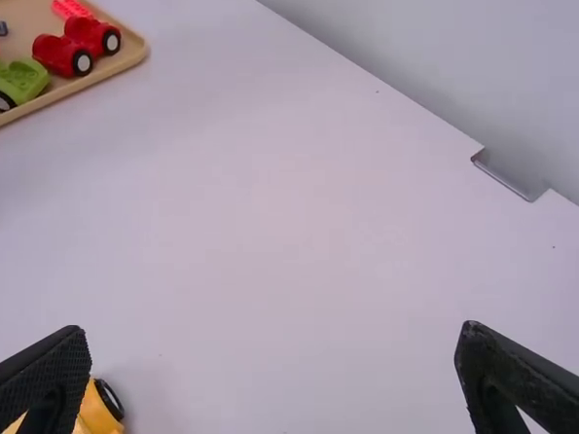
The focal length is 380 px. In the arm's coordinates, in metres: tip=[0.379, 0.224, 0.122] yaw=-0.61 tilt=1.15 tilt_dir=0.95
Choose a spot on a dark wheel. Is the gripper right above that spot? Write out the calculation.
Dark wheel: pixel (83, 59)
Going straight down, the gripper lands: below the picture
Error right in the picture ≈ -0.205 m
Error up in the picture ≈ 0.358 m
Picture right, in the arm's axes = (cos(yaw), sin(yaw)) = (cos(-0.61), sin(-0.61)) = (0.820, -0.573)
Picture up, in the arm's axes = (-sin(yaw), cos(yaw)) = (0.573, 0.820)
Move = error right × picture right + error up × picture up = -0.205 × (0.820, -0.573) + 0.358 × (0.573, 0.820) = (0.037, 0.411) m
Goal = tip + move = (0.379, 0.224) + (0.037, 0.411) = (0.416, 0.635) m
Length of the move = √(0.037² + 0.411²) = 0.413 m
Lined up (within 0.02 m)? 0.413 ≥ 0.02, so no
